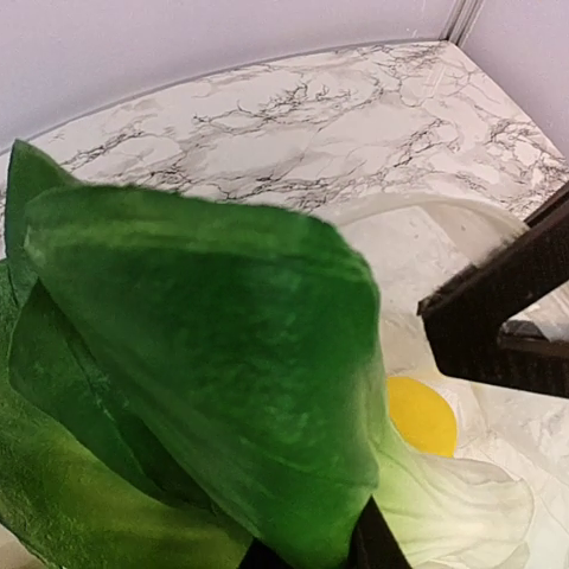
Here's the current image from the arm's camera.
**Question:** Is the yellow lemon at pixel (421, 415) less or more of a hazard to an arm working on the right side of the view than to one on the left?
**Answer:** more

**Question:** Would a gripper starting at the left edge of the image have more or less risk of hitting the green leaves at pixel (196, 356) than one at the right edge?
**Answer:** more

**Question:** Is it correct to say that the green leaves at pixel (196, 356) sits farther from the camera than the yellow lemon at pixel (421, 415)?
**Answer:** no

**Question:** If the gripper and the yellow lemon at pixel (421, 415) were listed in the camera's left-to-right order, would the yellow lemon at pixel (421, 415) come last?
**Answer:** yes

